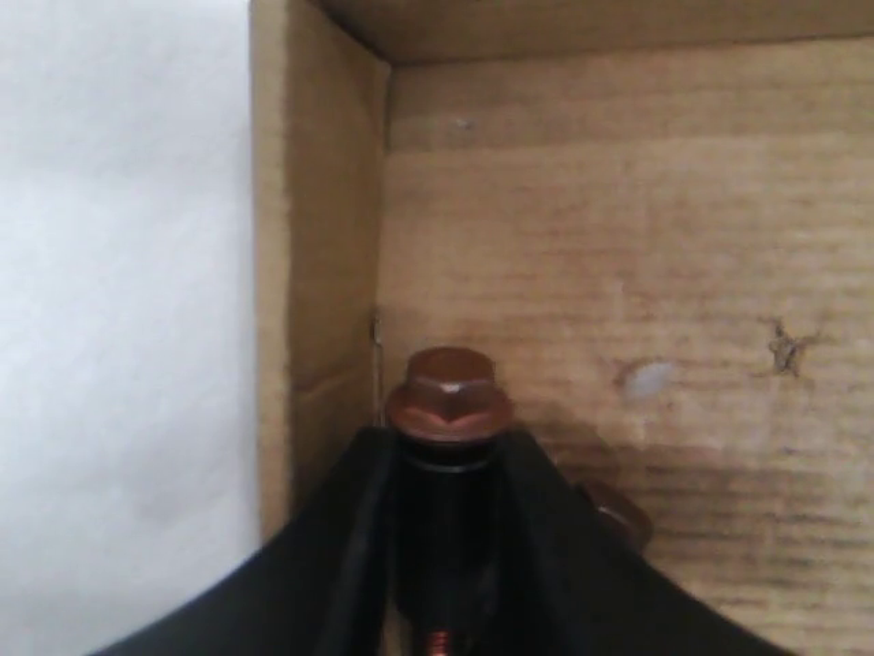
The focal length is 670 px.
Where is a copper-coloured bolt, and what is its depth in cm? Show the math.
Position in the image: (451, 402)
Edge pixels: (389, 395), (505, 395)
Size in pixels = 505 − 389 = 116 px
Real size ≈ 1.8 cm
Depth = focal length × real size / size in pixels = 670 × 1.8 / 116 = 10.4 cm
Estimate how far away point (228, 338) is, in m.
0.123
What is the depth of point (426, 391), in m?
0.101
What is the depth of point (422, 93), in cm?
11.8
